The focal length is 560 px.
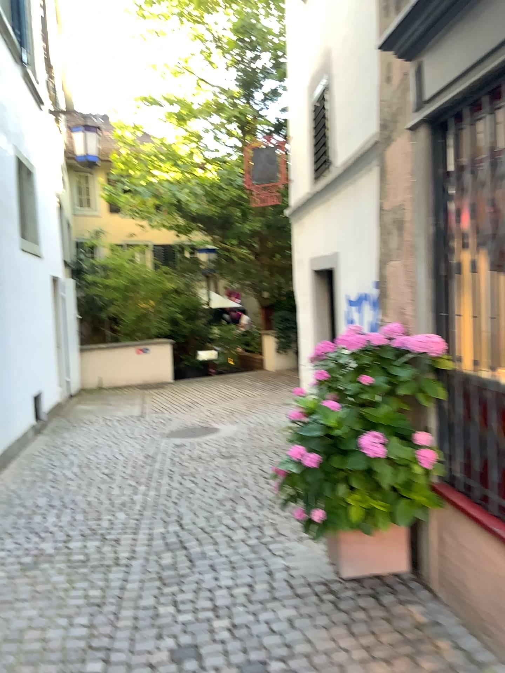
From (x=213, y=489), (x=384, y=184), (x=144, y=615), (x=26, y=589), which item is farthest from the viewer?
(x=213, y=489)

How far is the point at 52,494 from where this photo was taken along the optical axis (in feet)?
15.8

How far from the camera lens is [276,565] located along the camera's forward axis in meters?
3.20

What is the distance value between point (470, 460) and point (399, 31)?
6.70ft

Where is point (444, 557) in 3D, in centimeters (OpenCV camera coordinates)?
(93, 110, 271)

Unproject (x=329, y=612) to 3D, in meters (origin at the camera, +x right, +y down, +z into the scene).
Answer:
(0.37, 1.34, 2.65)

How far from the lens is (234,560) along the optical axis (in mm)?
3322

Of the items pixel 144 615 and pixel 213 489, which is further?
pixel 213 489

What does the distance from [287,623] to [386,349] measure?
4.46ft

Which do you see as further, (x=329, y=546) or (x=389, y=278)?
(x=389, y=278)

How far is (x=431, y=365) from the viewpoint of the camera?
258cm

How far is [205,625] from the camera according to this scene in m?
2.64

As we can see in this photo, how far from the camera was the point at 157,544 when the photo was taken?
3652mm

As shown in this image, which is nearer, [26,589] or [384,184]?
[26,589]

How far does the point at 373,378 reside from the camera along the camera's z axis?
9.09 ft

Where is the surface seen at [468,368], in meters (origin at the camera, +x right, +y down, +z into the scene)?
(1.00, 0.18, 2.59)

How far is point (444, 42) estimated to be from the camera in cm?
245

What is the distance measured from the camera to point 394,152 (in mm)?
3229

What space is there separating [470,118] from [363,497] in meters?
1.74

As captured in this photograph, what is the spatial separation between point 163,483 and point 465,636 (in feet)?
10.2

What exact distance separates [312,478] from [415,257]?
3.97 feet

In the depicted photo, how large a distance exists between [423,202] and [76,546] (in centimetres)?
298

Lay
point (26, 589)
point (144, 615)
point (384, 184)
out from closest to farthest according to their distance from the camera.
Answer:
point (144, 615) < point (26, 589) < point (384, 184)
